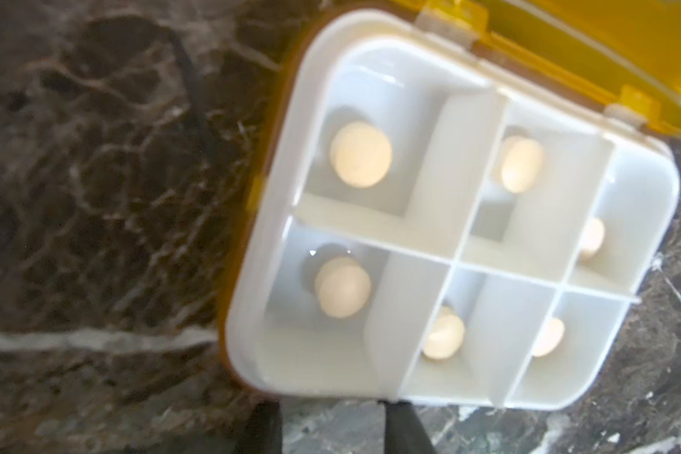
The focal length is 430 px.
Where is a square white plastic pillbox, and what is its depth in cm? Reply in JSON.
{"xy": [459, 244], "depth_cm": 8.2}
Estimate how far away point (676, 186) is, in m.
0.10
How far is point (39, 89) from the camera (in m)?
0.07
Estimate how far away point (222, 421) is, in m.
0.09
